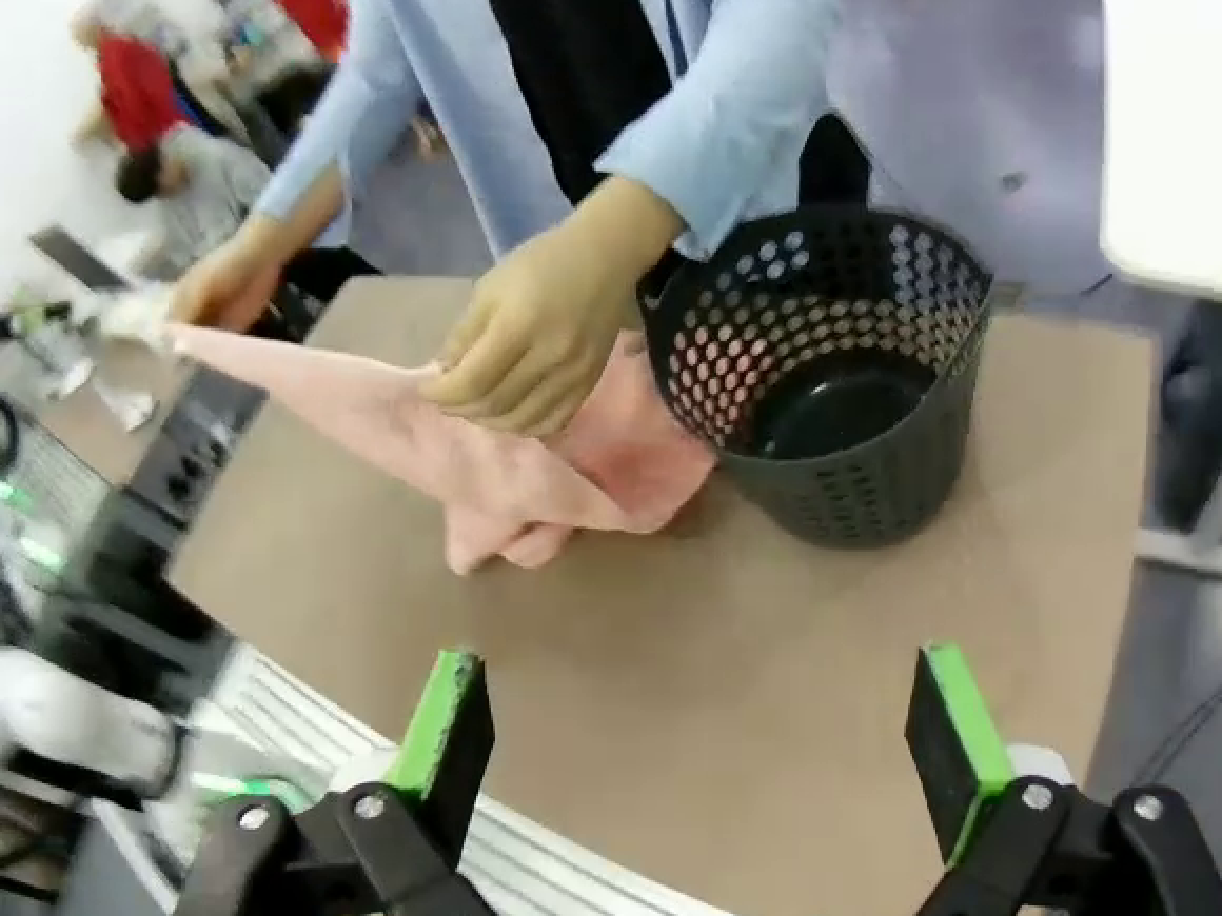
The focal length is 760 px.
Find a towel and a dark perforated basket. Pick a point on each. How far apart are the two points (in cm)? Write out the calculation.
Towel: pixel (624, 466), depth ≈ 76.5 cm
Dark perforated basket: pixel (816, 350), depth ≈ 70.0 cm
Offset in the image plane ≈ 21.3 cm
Depth offset = 76.5 - 70.0 = 6.5 cm
Distance = sqrt(offset in the image plane^2 + depth offset^2) = sqrt(21.3^2 + 6.5^2) = 22.3 cm
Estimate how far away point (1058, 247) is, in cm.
173.4
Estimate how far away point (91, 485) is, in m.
1.599
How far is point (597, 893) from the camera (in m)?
0.683
